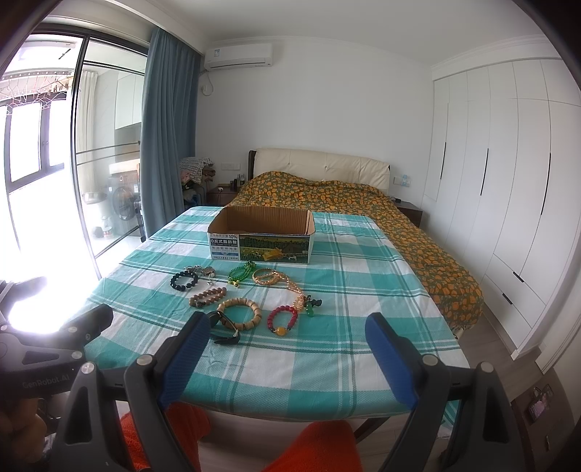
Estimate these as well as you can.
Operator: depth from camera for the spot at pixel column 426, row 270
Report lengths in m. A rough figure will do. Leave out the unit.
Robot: 1.14
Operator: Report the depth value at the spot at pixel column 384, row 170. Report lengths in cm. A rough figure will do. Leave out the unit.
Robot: 246
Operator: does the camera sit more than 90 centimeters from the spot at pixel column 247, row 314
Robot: no
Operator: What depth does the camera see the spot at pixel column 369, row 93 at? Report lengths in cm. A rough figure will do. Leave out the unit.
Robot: 214
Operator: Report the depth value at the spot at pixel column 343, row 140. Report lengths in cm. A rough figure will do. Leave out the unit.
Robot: 246
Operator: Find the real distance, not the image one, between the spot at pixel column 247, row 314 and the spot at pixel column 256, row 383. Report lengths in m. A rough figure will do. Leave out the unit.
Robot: 0.16
